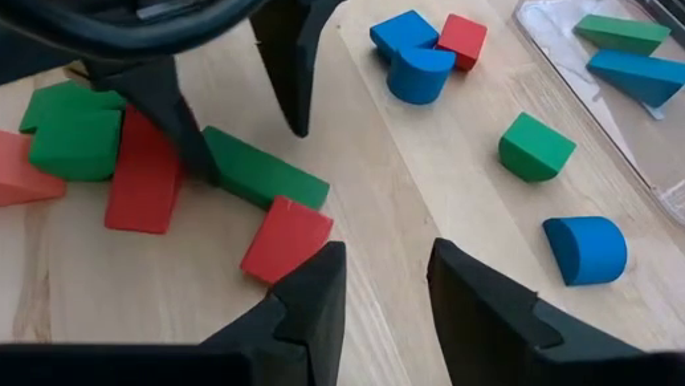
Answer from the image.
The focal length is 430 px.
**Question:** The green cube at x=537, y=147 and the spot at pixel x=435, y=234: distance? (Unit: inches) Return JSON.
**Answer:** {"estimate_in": 3.2}

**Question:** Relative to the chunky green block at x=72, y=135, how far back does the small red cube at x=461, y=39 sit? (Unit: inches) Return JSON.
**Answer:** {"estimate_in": 3.2}

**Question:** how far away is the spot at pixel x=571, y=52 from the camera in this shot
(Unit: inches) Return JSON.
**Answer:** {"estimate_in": 13.1}

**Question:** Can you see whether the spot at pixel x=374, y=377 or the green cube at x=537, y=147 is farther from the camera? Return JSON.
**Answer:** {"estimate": "green cube at x=537, y=147"}

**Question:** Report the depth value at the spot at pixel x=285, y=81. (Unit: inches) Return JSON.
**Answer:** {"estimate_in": 8.9}

